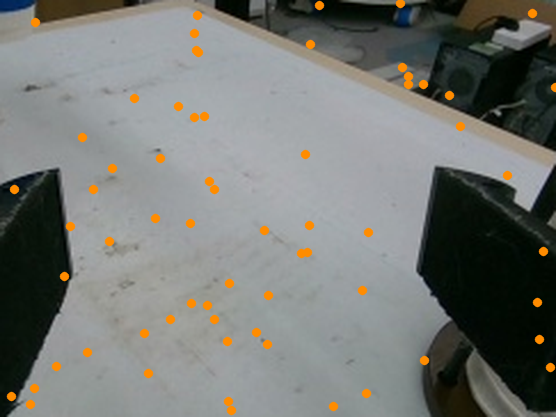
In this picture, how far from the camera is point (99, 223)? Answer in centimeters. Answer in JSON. {"answer_cm": 31.2}
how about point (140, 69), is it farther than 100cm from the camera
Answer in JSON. {"answer": false}
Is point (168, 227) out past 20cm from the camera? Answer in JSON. {"answer": true}
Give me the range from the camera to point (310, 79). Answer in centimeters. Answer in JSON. {"answer_cm": 53.6}
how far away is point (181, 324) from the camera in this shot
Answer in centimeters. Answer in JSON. {"answer_cm": 25.7}
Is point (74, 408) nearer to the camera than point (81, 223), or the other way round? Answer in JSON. {"answer": "point (74, 408)"}
